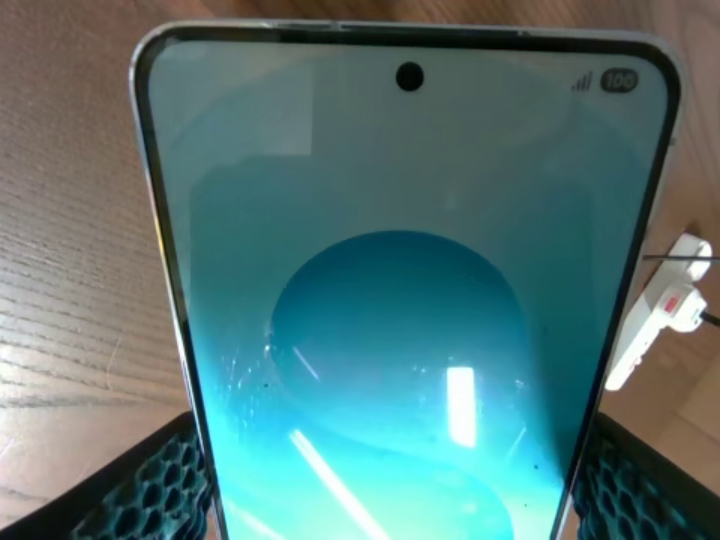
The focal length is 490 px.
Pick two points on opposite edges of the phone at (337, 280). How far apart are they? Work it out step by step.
Actual span ~ 7.1 cm
Edge pixels: (167, 280), (630, 280)
Span in pixels = 630 - 167 = 463 px
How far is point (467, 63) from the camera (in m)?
0.062
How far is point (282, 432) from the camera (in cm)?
8.6
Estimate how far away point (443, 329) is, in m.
0.078
